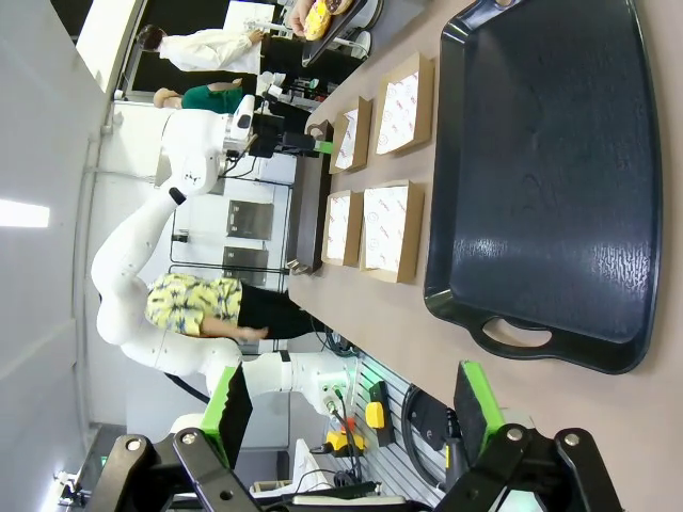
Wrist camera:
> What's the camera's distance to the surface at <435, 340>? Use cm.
46.5 cm
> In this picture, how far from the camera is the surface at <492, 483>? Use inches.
2.8 in
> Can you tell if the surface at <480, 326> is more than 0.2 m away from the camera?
yes
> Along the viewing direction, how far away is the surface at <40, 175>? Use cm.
212.9 cm
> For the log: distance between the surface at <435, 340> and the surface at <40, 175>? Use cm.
295.9 cm
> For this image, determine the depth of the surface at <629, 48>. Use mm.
221 mm
